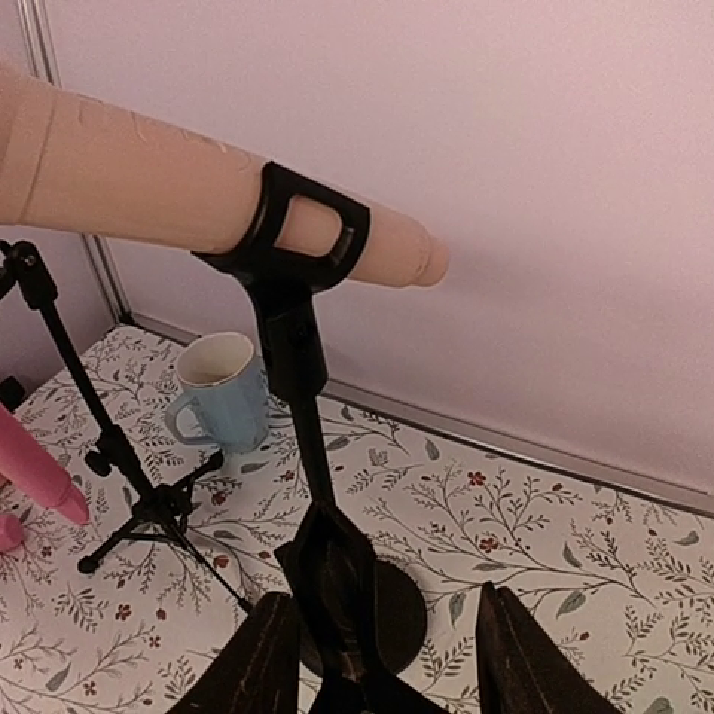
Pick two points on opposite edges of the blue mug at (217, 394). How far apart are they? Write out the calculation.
Physical size ≈ 11.2 cm
Opposite edges: (217, 333), (217, 444)
Size in pixels = 444 - 333 = 111 px
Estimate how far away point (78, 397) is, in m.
0.611
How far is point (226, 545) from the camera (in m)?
0.432
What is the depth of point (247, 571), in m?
0.410
